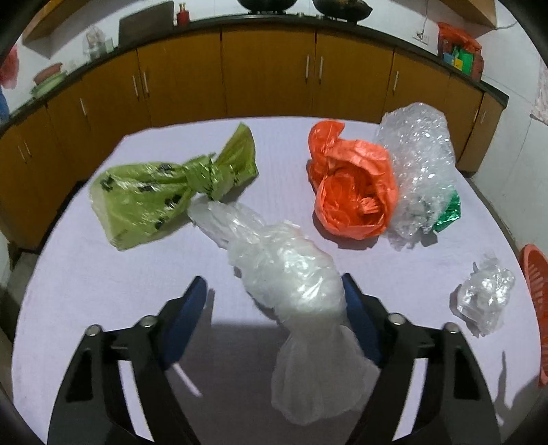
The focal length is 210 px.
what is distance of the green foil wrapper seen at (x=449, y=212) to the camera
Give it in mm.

136 mm

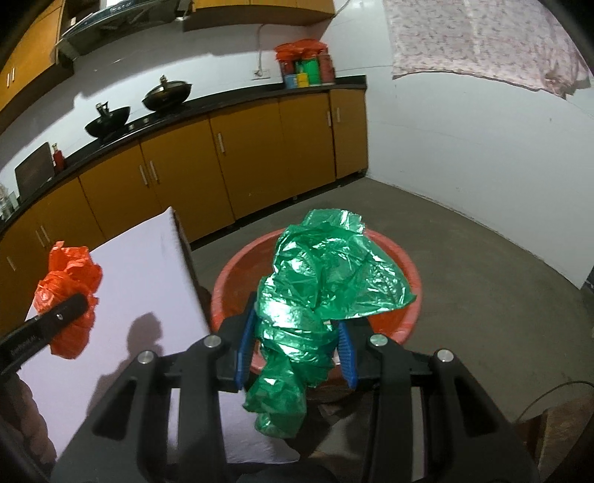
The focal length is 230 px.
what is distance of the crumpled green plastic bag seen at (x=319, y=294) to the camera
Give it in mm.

99 mm

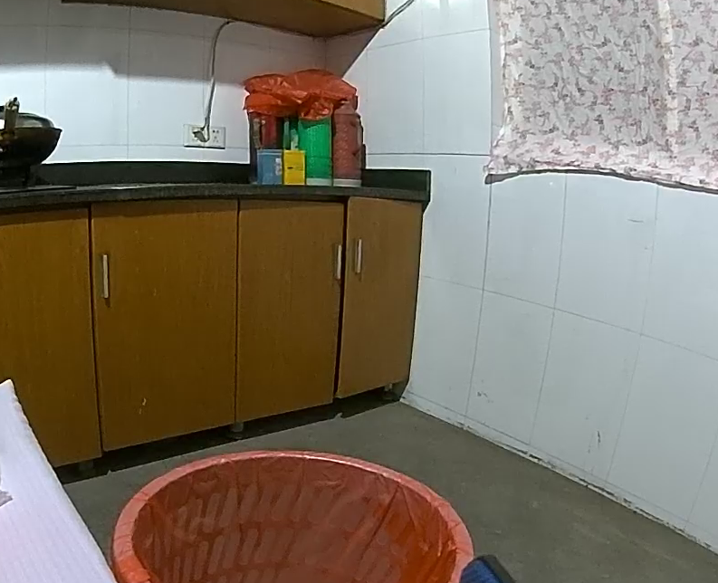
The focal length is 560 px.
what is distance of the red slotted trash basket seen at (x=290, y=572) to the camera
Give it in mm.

524 mm

